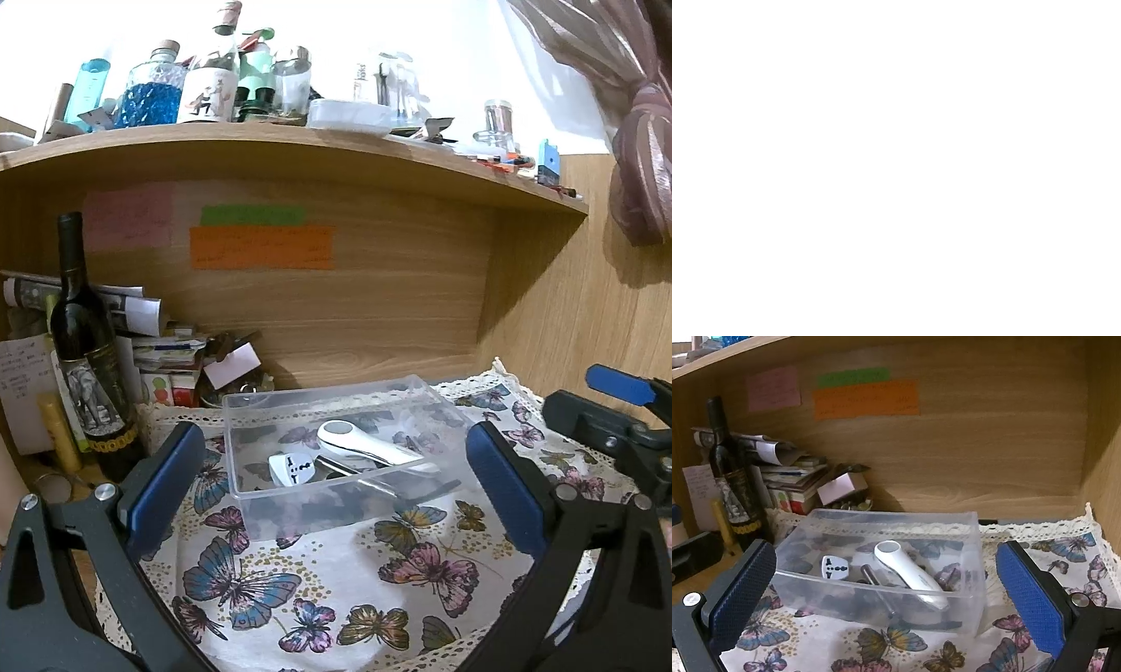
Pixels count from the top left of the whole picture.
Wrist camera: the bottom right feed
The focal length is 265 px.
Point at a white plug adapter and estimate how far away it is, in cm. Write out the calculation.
Location: (834, 567)
Endpoints: (821, 567), (849, 567)
Size in the image = 849 - 821 = 28 px
Actual size ~ 3.7 cm
Distance = focal length * actual size / size in the image = 265 * 3.7 / 28 = 35.0 cm
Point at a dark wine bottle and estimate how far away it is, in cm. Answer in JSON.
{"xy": [731, 468], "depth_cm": 38.4}
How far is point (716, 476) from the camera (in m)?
0.382
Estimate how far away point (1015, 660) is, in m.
0.195
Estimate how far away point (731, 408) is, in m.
0.564
